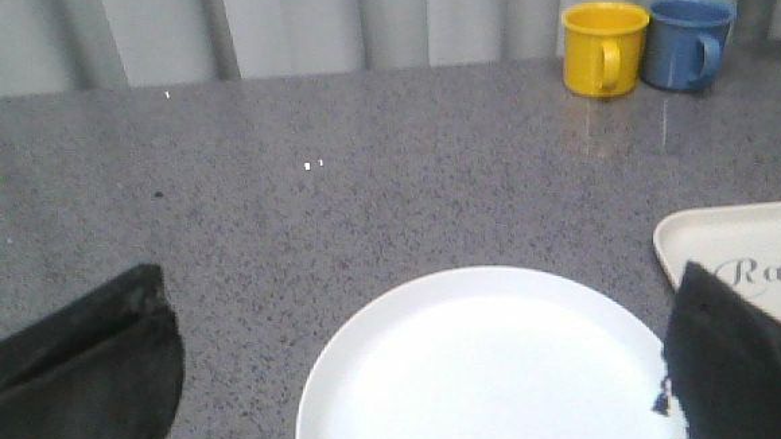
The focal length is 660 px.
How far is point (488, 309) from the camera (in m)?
0.39
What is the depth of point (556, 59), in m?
0.68
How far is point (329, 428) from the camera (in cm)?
32.2
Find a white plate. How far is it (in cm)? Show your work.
Location: (486, 393)
Edge pixels: (303, 393), (656, 393)
Size in the image = 656 − 303 = 353 px
Actual size ≈ 17.5 cm
Depth = focal length × actual size ÷ size in the image = 660 × 17.5 ÷ 353 = 32.7 cm
